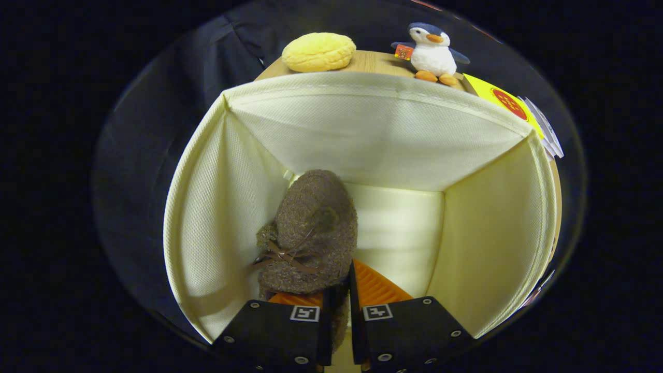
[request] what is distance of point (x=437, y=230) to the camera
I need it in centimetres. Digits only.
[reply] 18.7
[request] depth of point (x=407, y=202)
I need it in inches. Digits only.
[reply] 7.8
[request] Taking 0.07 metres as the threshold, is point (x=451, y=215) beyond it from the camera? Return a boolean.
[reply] True
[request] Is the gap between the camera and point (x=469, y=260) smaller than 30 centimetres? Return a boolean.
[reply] True
